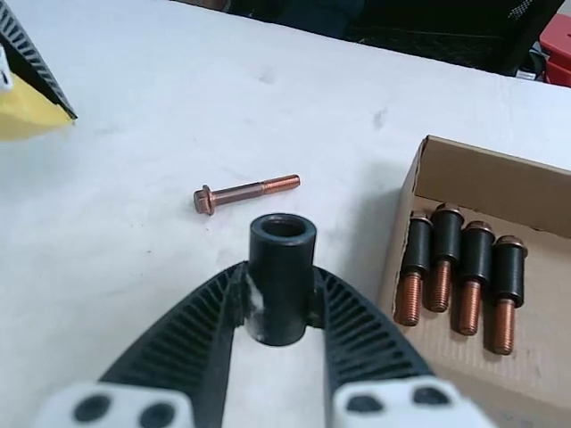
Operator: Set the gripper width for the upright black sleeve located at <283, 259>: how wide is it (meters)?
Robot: 0.020m
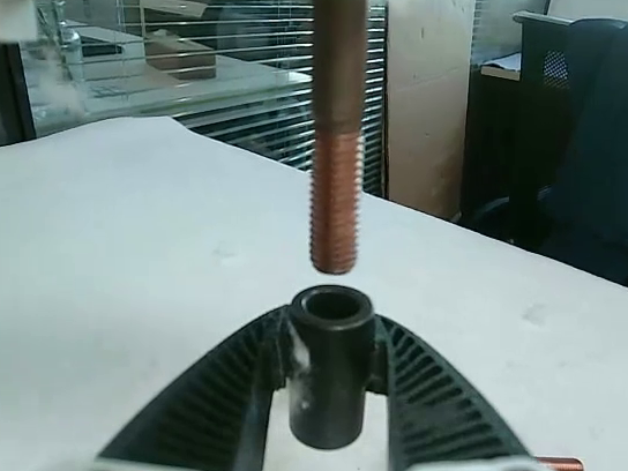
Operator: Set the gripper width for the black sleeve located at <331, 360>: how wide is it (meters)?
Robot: 0.022m
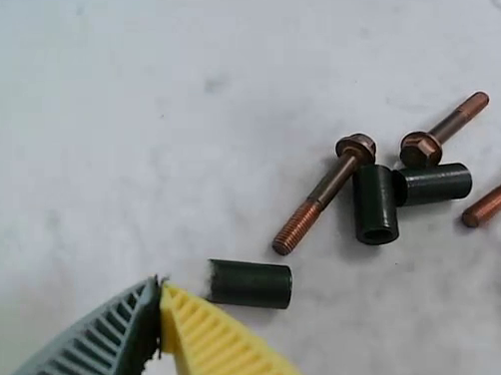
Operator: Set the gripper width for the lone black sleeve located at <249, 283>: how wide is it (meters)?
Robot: 0.017m
